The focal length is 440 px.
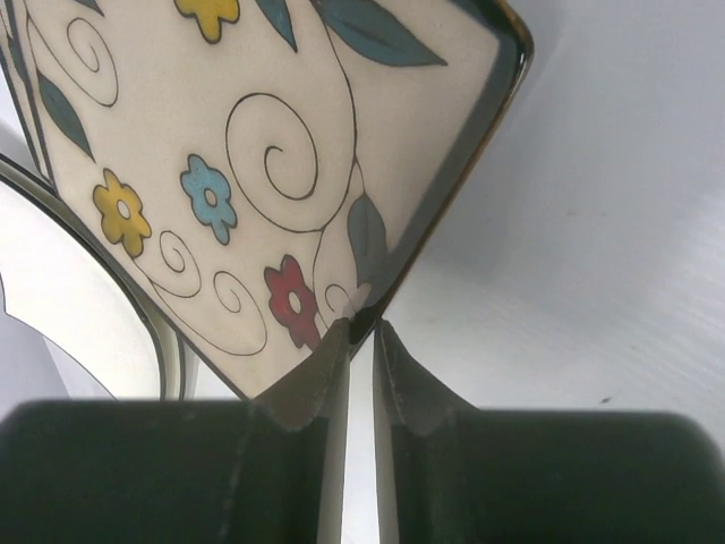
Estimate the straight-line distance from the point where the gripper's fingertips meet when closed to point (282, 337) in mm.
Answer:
59

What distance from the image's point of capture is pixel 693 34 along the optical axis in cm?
9.9

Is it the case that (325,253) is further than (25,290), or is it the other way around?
(25,290)

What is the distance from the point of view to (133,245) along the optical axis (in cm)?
24.1

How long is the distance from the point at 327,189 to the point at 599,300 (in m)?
0.10

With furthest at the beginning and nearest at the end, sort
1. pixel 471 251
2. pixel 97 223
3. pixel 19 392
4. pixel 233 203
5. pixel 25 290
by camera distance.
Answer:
pixel 19 392, pixel 25 290, pixel 97 223, pixel 233 203, pixel 471 251

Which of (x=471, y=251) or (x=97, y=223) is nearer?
(x=471, y=251)

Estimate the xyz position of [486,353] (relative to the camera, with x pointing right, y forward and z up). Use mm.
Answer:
(50, 180, -30)

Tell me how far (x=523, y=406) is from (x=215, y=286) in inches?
5.89

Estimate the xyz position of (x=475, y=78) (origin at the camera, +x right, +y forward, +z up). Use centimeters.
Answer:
(2.9, 11.3, 5.1)

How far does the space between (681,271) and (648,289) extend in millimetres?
10

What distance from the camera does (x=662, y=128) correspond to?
110 millimetres

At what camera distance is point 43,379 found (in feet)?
2.14

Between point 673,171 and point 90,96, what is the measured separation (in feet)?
0.77

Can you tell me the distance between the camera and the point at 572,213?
0.13 metres

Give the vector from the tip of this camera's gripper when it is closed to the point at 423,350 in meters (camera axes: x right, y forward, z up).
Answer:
(0.028, 0.049, -0.015)

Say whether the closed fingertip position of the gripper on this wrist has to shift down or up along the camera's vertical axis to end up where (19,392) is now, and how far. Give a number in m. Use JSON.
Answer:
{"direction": "down", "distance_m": 0.147}

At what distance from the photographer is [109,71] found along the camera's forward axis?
0.19 metres

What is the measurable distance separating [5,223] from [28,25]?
19.7cm

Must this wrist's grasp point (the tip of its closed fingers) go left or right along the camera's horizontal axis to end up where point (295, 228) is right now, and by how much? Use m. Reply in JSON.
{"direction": "left", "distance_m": 0.024}

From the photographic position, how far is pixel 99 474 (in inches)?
1.22

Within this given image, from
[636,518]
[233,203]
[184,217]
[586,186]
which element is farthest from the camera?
[184,217]

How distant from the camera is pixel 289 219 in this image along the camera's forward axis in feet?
0.54

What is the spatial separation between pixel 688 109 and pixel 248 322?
17.8cm

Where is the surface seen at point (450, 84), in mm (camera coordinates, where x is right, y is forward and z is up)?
(23, 115, 51)

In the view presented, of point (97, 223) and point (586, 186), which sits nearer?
point (586, 186)

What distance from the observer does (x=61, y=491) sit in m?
0.03
